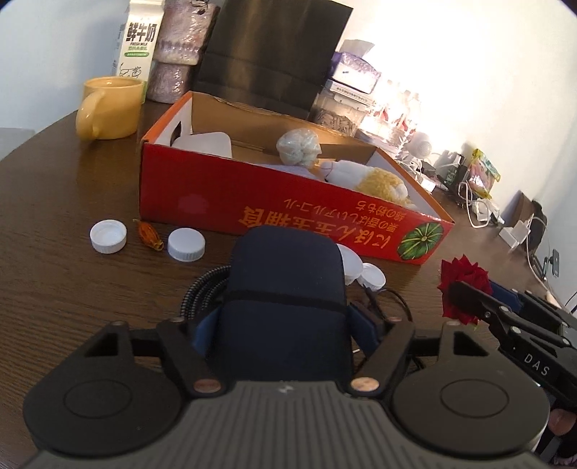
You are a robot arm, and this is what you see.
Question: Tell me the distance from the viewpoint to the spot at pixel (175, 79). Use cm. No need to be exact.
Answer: Around 46 cm.

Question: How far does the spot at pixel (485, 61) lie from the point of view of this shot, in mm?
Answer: Around 536 mm.

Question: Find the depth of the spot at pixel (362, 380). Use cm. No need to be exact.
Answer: Around 6 cm.

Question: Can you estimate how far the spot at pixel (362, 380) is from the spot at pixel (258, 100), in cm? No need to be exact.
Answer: Around 57 cm.

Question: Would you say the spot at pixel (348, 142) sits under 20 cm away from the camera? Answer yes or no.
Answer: No.

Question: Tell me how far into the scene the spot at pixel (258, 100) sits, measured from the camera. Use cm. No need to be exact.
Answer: Around 51 cm.

